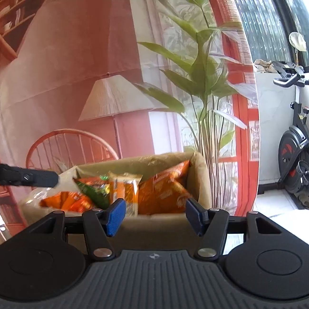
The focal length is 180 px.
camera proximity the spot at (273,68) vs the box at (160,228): box at (160,228)
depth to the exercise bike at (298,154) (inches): 33.9
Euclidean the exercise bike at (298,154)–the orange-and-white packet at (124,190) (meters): 1.139
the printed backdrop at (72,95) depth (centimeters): 50.2
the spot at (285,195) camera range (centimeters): 112.5
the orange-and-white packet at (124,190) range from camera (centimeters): 25.8
